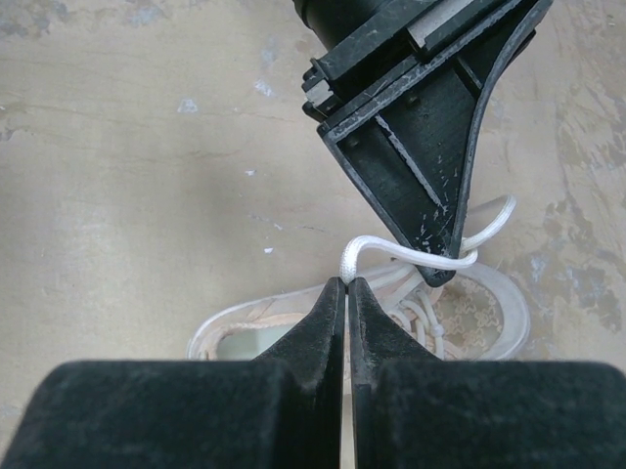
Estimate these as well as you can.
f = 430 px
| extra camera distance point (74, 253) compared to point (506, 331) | 52 mm |
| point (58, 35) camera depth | 402 mm |
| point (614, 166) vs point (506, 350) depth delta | 112 mm |
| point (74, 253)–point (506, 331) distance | 327 mm |
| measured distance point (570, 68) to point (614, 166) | 120 mm |
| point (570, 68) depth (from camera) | 436 mm |
